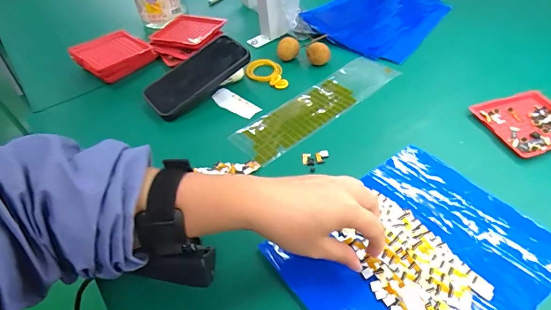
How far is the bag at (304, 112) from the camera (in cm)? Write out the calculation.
Edges: (245, 153), (384, 65)
Actual size ≈ 23.1 cm
Size in pixels = √((384 − 245)² + (153 − 65)²) = 165 px
Focal length ≈ 370 px
Distance = focal length × actual size ÷ size in pixels = 370 × 23.1 ÷ 165 = 51.8 cm
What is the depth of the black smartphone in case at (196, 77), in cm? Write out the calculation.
Edges: (153, 109), (243, 46)
Actual size ≈ 16.0 cm
Size in pixels = √((243 − 153)² + (109 − 46)²) = 110 px
Distance = focal length × actual size ÷ size in pixels = 370 × 16.0 ÷ 110 = 53.8 cm
